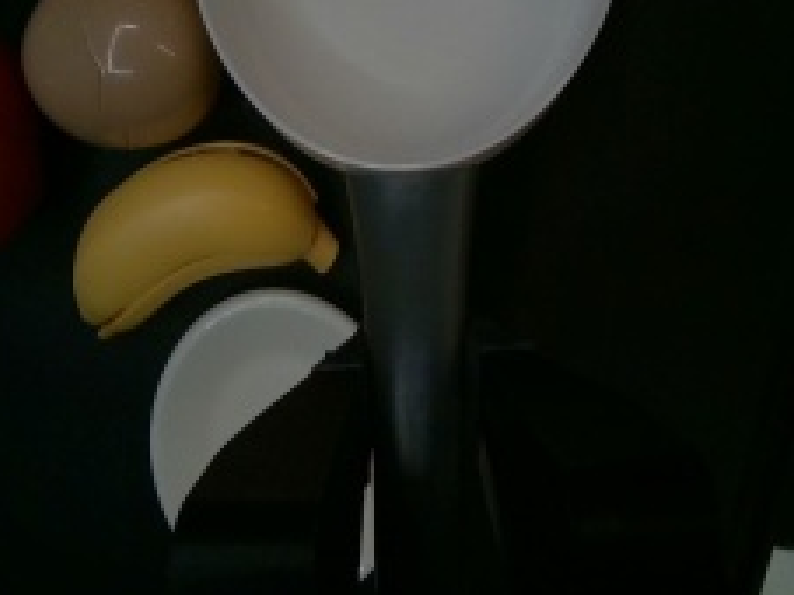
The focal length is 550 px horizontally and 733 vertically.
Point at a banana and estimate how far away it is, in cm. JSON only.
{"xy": [204, 236], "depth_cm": 17.7}
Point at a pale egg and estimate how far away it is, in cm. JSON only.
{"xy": [113, 54], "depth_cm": 16.0}
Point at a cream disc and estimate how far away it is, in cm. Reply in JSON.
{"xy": [236, 404], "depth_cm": 20.3}
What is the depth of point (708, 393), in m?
0.206
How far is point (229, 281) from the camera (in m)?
0.201
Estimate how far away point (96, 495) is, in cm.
22.5
